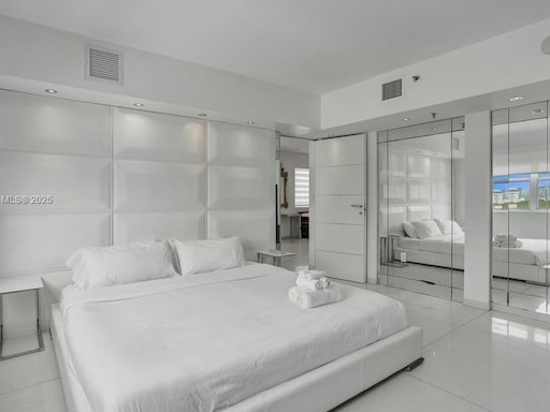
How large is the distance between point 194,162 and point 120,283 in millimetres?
1686

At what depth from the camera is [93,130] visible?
11.1 feet

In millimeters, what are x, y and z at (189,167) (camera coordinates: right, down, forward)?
(-1021, -455, 4042)

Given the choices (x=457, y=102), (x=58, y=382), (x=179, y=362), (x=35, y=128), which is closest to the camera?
(x=179, y=362)

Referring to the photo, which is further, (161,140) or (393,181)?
(393,181)

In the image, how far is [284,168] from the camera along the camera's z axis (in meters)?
9.49

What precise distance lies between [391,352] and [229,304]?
3.84 feet

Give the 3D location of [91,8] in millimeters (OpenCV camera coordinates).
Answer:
(-1453, -1570, 2627)

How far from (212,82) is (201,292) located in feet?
7.73

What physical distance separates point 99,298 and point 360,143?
13.3 feet

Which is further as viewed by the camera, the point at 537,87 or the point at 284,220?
the point at 284,220

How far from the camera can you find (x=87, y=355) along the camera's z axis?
172 cm

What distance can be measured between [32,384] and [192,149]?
8.82 ft

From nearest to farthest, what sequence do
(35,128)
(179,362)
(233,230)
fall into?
(179,362) < (35,128) < (233,230)

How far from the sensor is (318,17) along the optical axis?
2893mm

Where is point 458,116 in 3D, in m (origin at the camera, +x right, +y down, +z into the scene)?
(2.21, -1.09, 4.30)

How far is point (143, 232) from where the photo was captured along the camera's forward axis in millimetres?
3702

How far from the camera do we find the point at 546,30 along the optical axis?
9.92 feet

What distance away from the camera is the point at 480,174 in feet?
13.5

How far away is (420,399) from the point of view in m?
2.27

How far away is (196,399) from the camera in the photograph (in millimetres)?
1552

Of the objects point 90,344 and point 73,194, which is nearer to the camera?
point 90,344

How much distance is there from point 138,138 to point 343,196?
3118 millimetres
